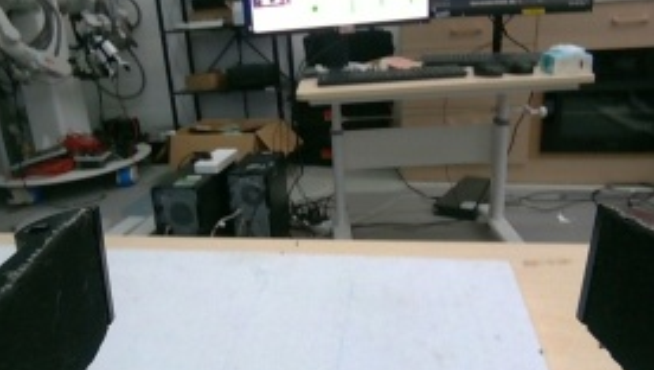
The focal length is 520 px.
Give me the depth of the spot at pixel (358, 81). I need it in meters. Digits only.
1.52
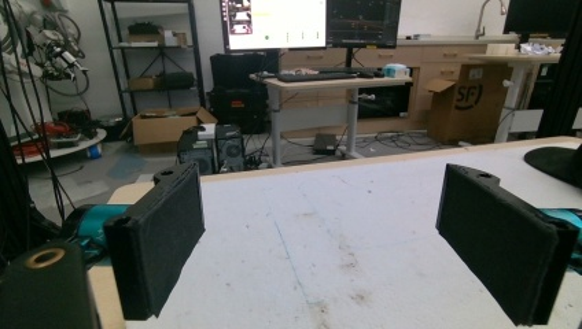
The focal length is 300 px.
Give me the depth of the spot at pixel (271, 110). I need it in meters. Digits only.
1.89
